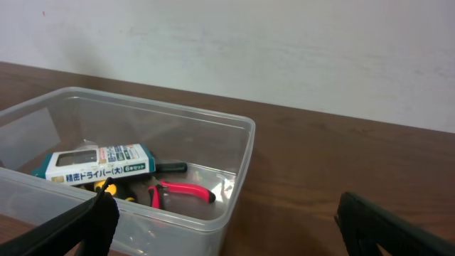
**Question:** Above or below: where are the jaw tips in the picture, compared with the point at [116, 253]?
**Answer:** The jaw tips appear above the point at [116, 253] in the picture.

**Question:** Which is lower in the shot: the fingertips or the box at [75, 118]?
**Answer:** In the shot, the fingertips appear lower than the box at [75, 118].

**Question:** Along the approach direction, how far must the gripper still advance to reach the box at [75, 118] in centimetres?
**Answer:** It's 28.1 centimeters.

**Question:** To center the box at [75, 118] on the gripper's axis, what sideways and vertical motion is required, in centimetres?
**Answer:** Shift 25.4 centimeters to the left and 7.5 centimeters down.

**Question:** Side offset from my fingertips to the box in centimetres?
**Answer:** For the box: 25.4 centimeters to the left.

